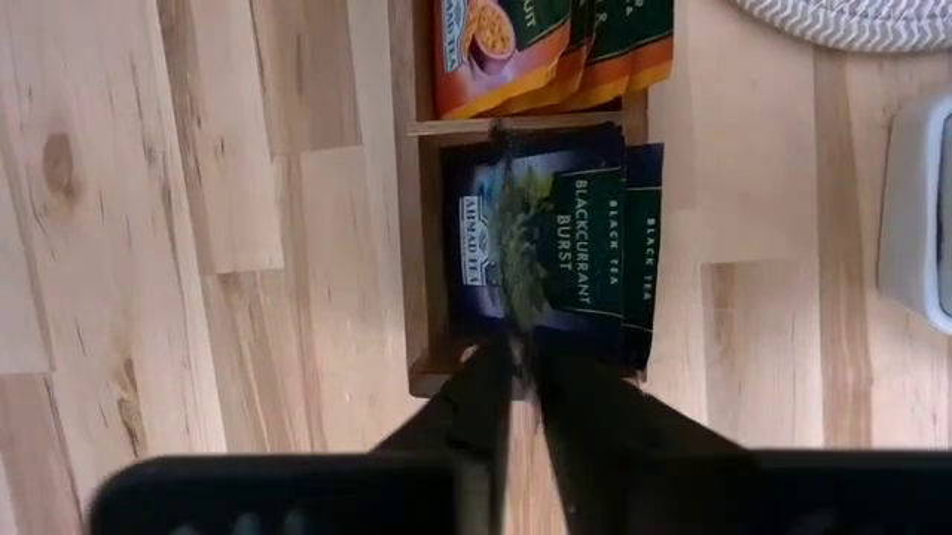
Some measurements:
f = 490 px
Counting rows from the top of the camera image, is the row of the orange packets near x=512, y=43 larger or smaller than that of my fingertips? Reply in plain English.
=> The row number is smaller for the orange packets near x=512, y=43.
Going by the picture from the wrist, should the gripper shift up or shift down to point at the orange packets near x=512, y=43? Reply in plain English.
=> Up from the camera's view.
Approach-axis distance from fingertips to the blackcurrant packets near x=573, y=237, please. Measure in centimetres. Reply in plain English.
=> Still 4 centimetres.
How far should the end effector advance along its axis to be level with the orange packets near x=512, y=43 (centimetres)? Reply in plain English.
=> Roughly 5 centimetres ahead of the tips.
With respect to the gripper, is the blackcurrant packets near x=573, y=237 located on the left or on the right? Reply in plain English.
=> Should be right.
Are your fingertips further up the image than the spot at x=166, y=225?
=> No.
